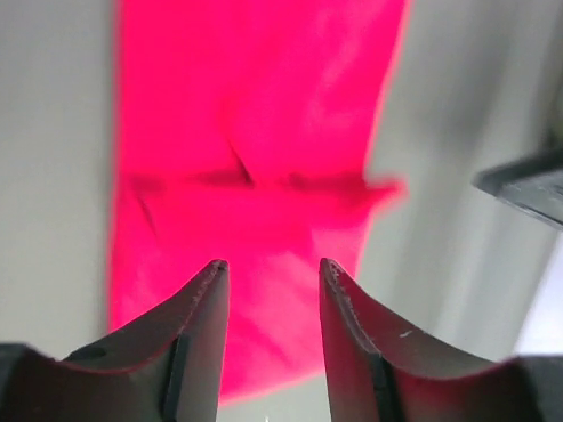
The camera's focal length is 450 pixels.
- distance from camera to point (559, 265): 76 centimeters.
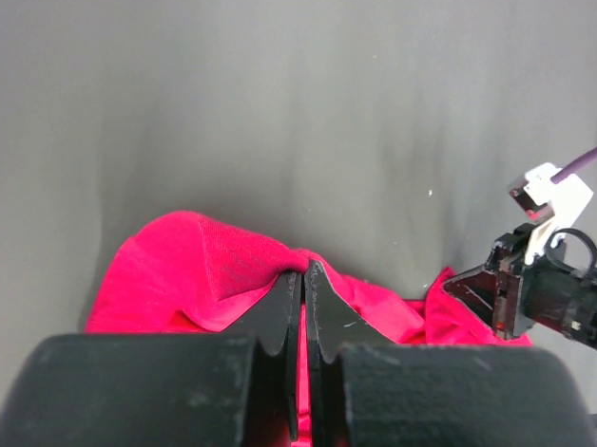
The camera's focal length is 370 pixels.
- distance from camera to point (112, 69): 31 centimeters.
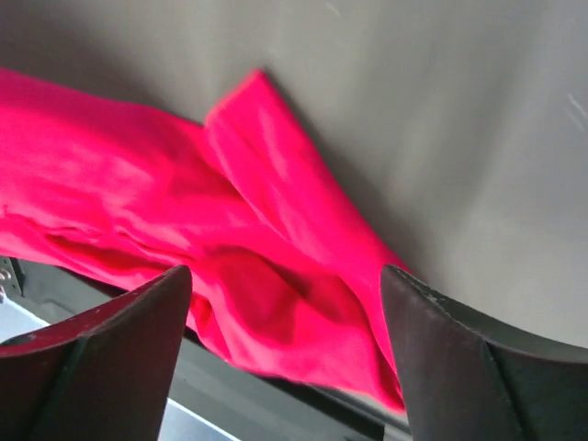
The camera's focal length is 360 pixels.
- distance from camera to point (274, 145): 19 centimeters.
